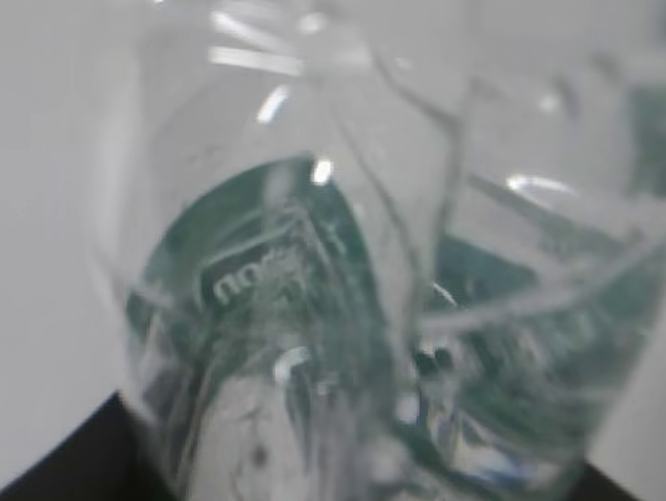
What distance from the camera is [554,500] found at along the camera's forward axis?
0.080 metres

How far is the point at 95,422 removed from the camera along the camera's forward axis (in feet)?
0.303

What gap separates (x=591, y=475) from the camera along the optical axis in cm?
8.5

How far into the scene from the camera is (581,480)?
3.32 inches
